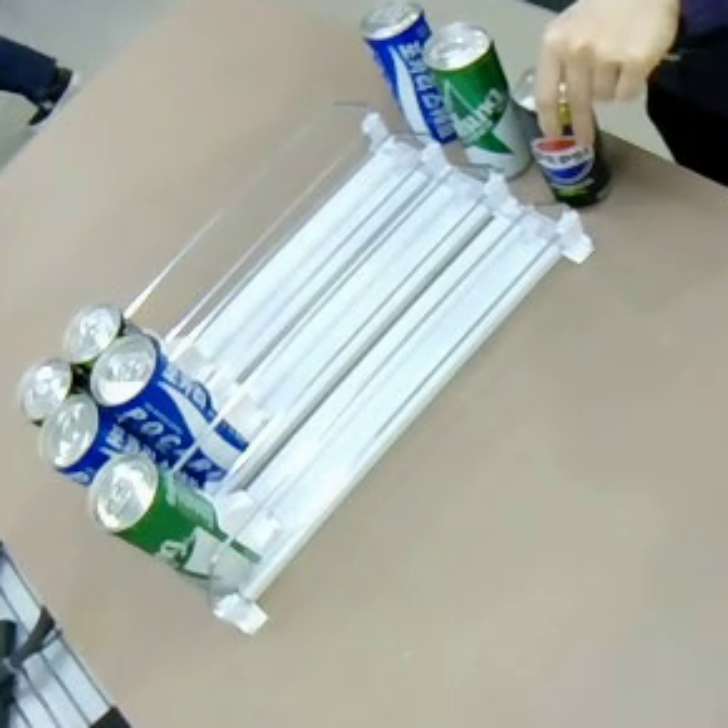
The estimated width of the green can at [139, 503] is 2 in.
